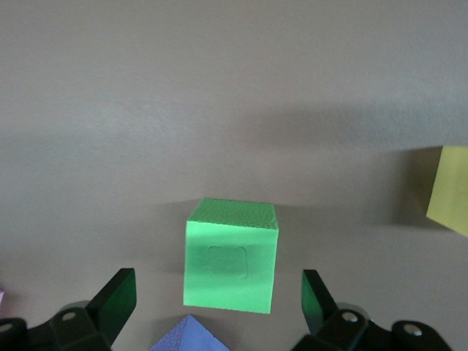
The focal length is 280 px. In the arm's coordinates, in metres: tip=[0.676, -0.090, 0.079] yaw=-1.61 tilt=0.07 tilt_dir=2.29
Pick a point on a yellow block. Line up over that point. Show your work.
Yellow block: at (447, 208)
Spot straight below the gripper: (222, 266)
Offset right in the picture ≈ 0.168 m
Offset up in the picture ≈ 0.029 m
Picture right, in the arm's axes = (cos(yaw), sin(yaw)) = (cos(-1.61), sin(-1.61)) = (-0.039, -0.999)
Picture up, in the arm's axes = (-sin(yaw), cos(yaw)) = (0.999, -0.039)
Move = offset right × picture right + offset up × picture up = 0.168 × (-0.039, -0.999) + 0.029 × (0.999, -0.039) = (0.022, -0.169) m
Goal = tip + move = (0.676, -0.090) + (0.022, -0.169) = (0.698, -0.259) m
Length of the move = √(0.022² + (-0.169)²) = 0.170 m
Already lined up (within 0.02 m)? 0.170 ≥ 0.02, so no
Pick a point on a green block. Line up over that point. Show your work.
Green block: at (231, 238)
Spot straight below the gripper: (222, 266)
Offset right in the picture ≈ 0.006 m
Offset up in the picture ≈ 0.020 m
Picture right, in the arm's axes = (cos(yaw), sin(yaw)) = (cos(-1.61), sin(-1.61)) = (-0.039, -0.999)
Picture up, in the arm's axes = (-sin(yaw), cos(yaw)) = (0.999, -0.039)
Move = offset right × picture right + offset up × picture up = 0.006 × (-0.039, -0.999) + 0.020 × (0.999, -0.039) = (0.020, -0.007) m
Goal = tip + move = (0.676, -0.090) + (0.020, -0.007) = (0.696, -0.097) m
Length of the move = √(0.020² + (-0.007)²) = 0.021 m
Already lined up (within 0.02 m)? 0.021 ≥ 0.02, so no
